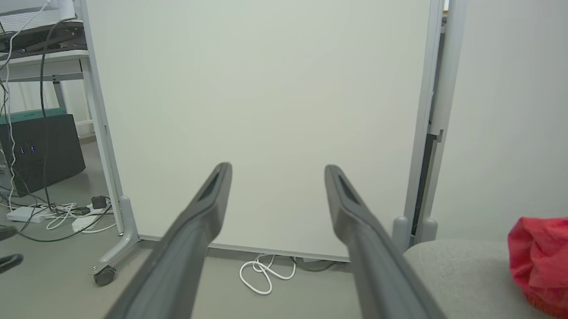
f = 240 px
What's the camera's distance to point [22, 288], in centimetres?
74 centimetres or so.
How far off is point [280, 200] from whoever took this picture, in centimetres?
Its depth is about 76 centimetres.
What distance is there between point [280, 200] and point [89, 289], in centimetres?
The distance is about 70 centimetres.
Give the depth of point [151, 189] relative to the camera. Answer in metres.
Around 0.84 metres.
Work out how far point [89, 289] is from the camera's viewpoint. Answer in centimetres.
Estimated at 75 centimetres.
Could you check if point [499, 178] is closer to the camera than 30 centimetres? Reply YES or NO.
NO
